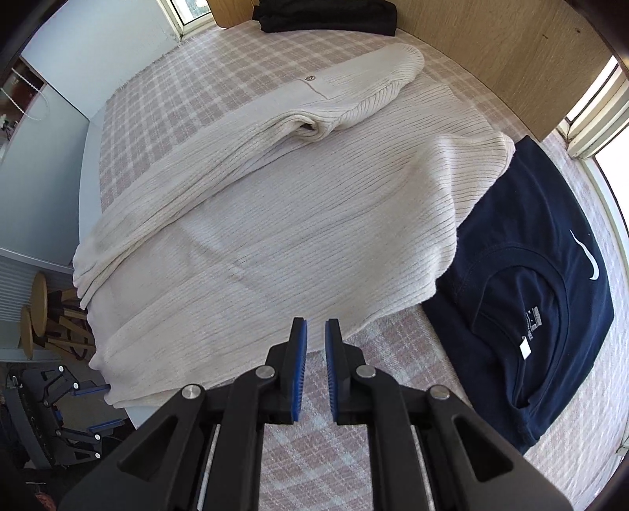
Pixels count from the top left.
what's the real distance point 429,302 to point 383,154 Roughly 15.1 cm.
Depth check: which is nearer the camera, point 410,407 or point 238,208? Point 410,407.
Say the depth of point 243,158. Roughly 20.2 cm.
